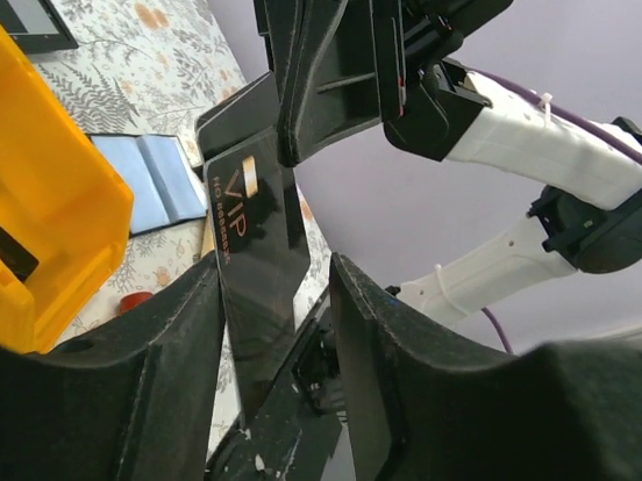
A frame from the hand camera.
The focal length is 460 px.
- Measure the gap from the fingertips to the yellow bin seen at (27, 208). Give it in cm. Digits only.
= 25.3
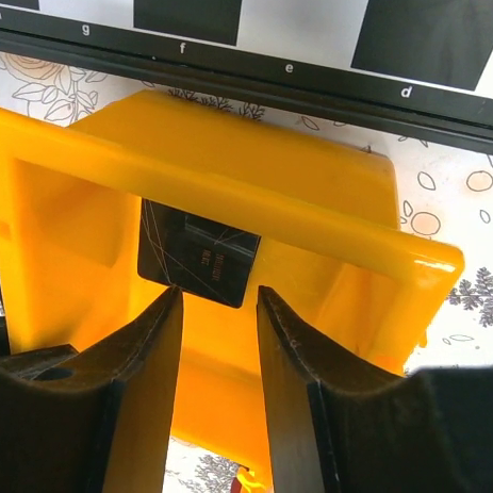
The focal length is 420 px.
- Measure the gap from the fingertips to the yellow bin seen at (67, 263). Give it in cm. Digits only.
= 5.6
